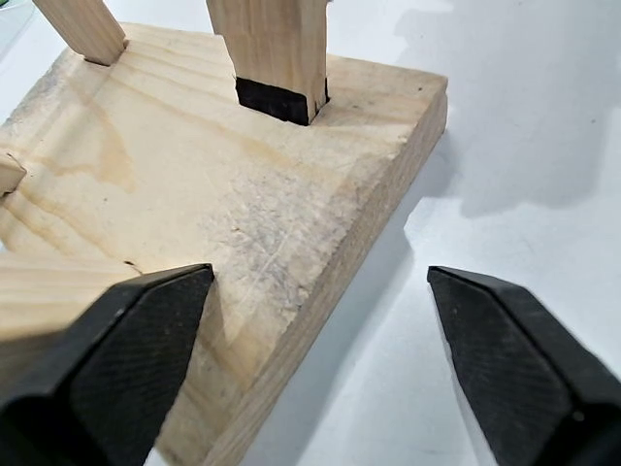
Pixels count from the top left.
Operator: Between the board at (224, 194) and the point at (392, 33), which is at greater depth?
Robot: The point at (392, 33)
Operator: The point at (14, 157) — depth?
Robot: 16.5 cm
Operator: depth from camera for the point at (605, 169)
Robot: 10.4 cm
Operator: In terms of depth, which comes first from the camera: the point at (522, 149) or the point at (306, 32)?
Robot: The point at (306, 32)
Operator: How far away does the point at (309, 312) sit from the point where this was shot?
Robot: 9.4 cm
